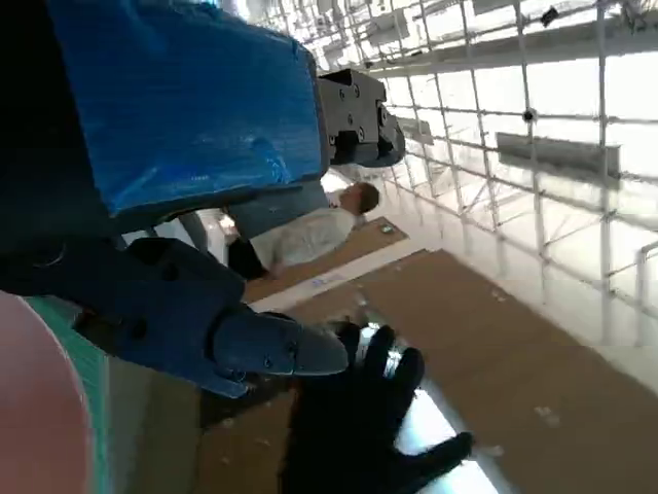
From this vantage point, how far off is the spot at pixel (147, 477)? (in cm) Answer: 198.1 cm
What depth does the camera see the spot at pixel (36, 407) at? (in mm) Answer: 302 mm
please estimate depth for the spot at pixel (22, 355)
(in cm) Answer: 29.6 cm
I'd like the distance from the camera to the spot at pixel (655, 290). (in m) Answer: 2.450 m
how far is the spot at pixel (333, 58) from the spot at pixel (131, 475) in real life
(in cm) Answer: 447.9 cm
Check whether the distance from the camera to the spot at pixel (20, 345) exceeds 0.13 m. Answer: Yes
